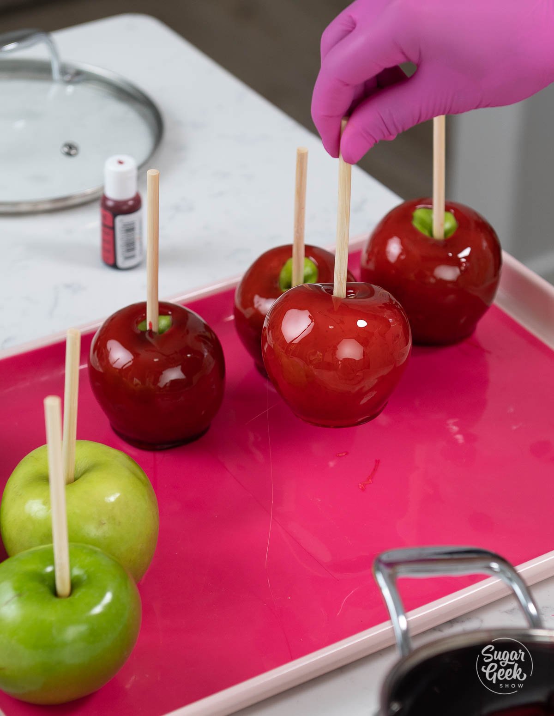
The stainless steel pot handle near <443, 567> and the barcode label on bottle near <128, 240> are 0.434 m apart.
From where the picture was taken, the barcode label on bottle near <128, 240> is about 0.973 m away.
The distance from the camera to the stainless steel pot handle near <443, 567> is 0.616 m.
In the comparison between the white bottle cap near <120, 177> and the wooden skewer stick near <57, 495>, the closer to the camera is the wooden skewer stick.
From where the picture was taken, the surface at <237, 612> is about 0.731 m away.
